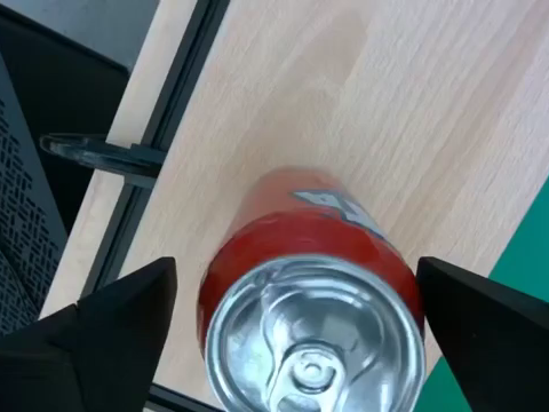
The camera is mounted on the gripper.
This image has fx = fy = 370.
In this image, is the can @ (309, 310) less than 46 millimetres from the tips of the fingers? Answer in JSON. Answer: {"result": true}
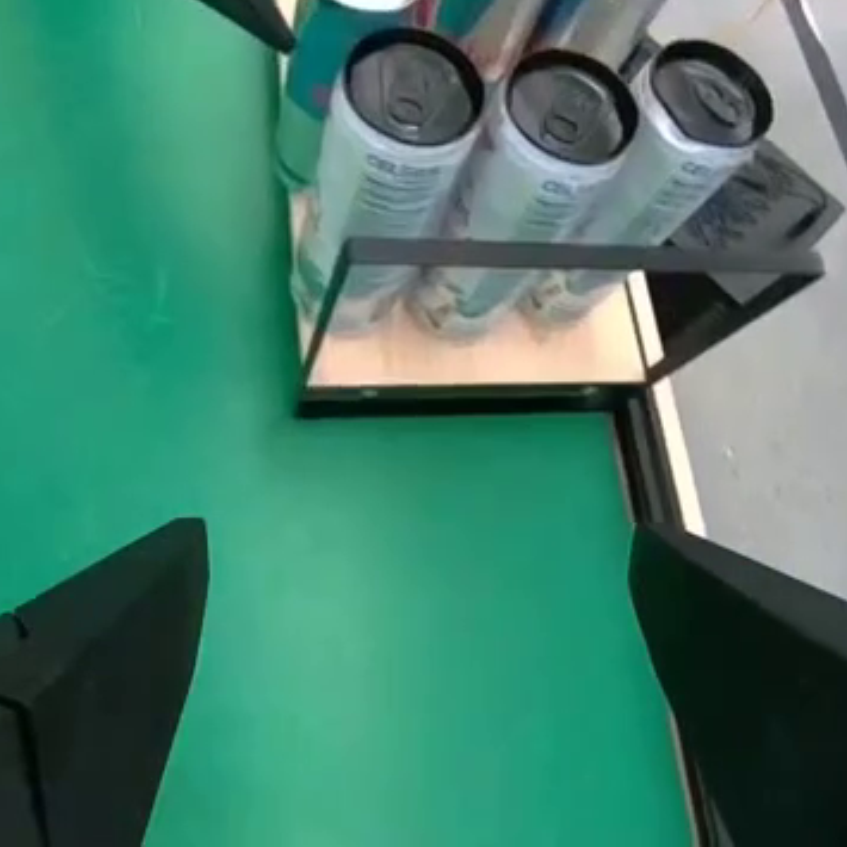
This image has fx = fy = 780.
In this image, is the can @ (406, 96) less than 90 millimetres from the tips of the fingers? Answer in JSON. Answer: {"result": false}
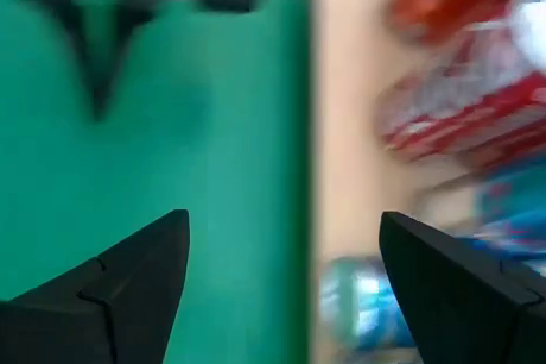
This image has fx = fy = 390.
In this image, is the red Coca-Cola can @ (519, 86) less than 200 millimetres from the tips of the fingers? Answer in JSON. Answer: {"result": true}
